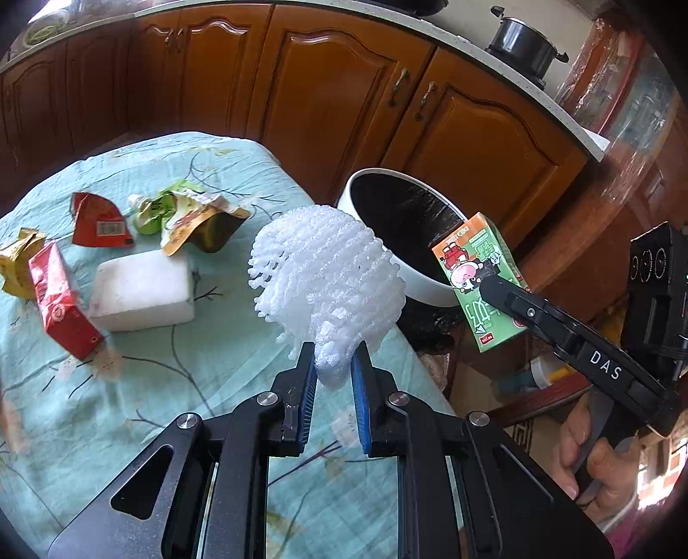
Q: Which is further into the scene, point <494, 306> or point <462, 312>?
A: point <462, 312>
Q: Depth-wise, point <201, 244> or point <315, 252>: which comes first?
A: point <315, 252>
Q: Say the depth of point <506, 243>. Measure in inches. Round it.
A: 25
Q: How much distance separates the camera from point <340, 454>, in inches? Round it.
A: 6
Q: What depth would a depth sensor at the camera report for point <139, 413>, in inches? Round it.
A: 5
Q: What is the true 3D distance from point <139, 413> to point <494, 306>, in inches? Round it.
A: 9
